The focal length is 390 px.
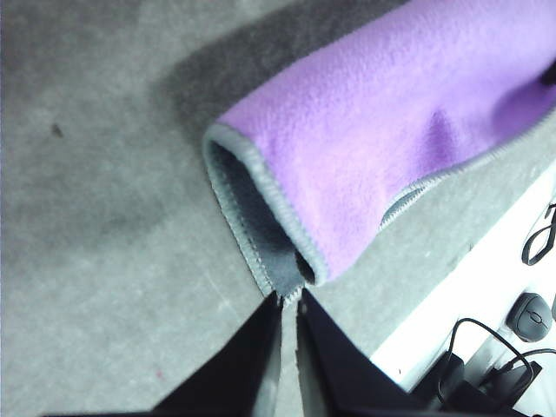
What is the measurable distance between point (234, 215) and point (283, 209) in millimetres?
35

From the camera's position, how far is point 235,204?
15.8 cm

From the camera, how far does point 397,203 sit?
0.23m

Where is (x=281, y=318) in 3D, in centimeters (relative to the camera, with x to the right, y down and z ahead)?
(-0.2, 2.9, 10.3)

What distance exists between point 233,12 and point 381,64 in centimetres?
5.3

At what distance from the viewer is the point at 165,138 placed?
0.13 metres

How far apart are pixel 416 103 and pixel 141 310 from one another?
5.57 inches

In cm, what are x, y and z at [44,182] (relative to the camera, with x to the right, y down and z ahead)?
(-7.0, -0.7, 11.3)

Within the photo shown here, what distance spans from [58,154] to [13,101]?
0.057ft

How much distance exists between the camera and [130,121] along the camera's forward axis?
0.12m

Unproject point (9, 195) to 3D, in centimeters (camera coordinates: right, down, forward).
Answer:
(-7.7, -0.4, 10.9)

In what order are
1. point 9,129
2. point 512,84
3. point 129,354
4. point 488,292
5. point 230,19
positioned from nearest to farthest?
point 9,129, point 230,19, point 129,354, point 512,84, point 488,292

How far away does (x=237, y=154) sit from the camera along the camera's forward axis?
11.7 centimetres

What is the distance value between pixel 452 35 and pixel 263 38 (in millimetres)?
72

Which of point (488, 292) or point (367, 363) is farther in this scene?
point (488, 292)

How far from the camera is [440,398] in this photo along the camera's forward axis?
1.355ft

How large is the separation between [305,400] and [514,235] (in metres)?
0.39

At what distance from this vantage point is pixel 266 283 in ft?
0.62

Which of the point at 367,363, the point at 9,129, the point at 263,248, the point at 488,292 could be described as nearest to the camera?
the point at 367,363

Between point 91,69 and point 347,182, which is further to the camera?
point 347,182

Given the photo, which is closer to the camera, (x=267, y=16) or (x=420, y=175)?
(x=267, y=16)

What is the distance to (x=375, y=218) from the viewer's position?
0.19 m

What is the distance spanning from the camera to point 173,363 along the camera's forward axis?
0.569 feet
